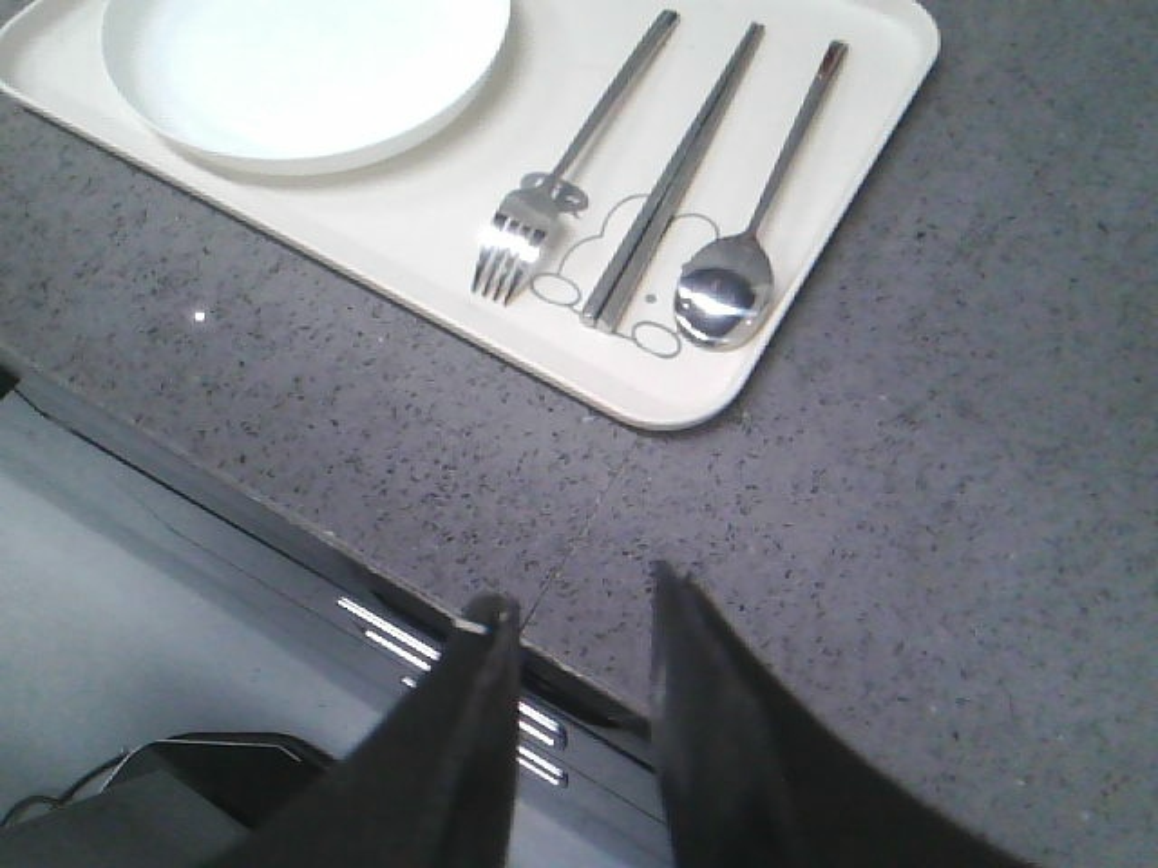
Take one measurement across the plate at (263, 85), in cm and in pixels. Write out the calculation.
True span ≈ 16.3 cm
Opposite edges: (116, 86), (478, 86)
Span in the image = 478 - 116 = 362 px
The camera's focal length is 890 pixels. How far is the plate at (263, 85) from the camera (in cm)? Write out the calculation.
Depth = focal length · true span / span in the image = 890 · 16.3 / 362 = 40.1 cm
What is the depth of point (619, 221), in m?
0.38
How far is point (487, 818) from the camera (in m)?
0.08
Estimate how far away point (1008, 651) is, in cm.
29.6
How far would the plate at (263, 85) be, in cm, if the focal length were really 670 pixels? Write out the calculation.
Depth = focal length · true span / span in the image = 670 · 16.3 / 362 = 30.2 cm
